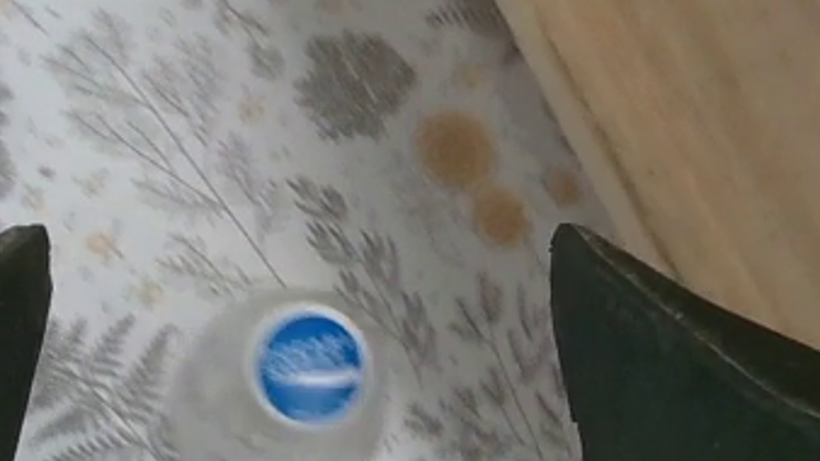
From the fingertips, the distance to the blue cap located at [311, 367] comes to 83 mm.
